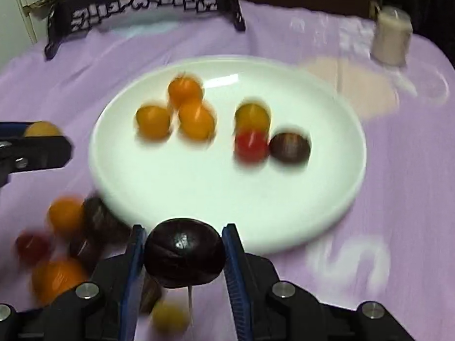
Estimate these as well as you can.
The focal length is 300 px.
object width the red tomato at (251, 146) (cm): 3.0
the white plate at (278, 205) to the red tomato at (251, 146) straight line (cm): 5.6
the purple cloth at (434, 240) depth estimate (cm): 18.7
